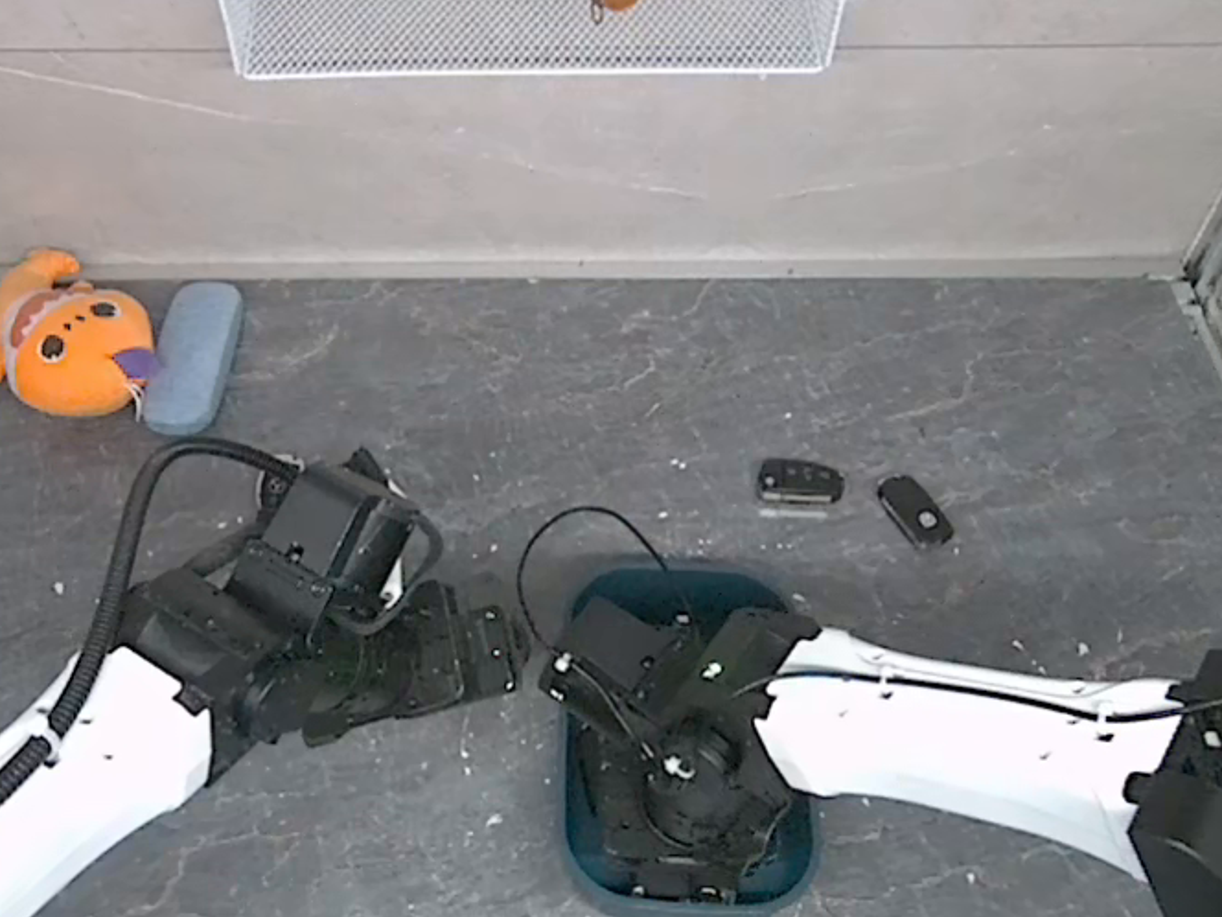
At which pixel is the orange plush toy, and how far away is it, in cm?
(61, 343), 107.0 cm
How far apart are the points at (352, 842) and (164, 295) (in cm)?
52.2
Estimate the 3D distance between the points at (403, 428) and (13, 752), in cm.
63.1
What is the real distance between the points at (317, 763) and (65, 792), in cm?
45.1
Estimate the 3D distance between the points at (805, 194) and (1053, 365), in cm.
26.2
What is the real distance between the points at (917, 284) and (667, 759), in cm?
71.6
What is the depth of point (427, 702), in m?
0.715
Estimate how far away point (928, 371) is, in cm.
116.7
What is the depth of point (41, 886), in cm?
49.7
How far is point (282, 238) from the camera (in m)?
1.251
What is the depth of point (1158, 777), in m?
0.485
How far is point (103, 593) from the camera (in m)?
1.023
